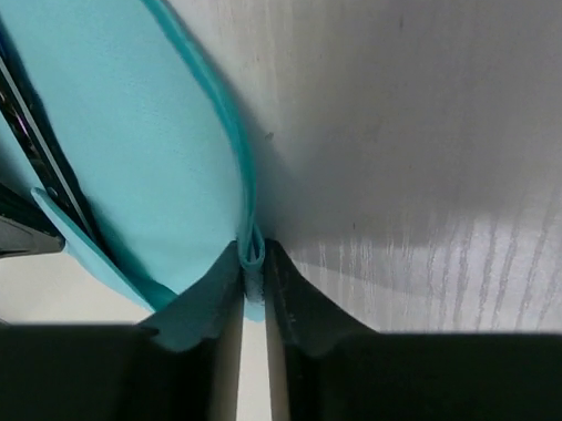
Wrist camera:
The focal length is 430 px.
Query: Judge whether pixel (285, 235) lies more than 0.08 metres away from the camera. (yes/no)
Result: yes
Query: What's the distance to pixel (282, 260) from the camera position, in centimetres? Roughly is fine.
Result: approx. 12 centimetres
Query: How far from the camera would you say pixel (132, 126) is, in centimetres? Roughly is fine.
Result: approx. 15 centimetres
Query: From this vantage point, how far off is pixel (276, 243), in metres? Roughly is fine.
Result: approx. 0.14 metres
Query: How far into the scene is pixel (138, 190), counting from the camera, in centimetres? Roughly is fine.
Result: approx. 17 centimetres
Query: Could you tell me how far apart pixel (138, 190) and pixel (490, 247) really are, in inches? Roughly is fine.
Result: approx. 5 inches
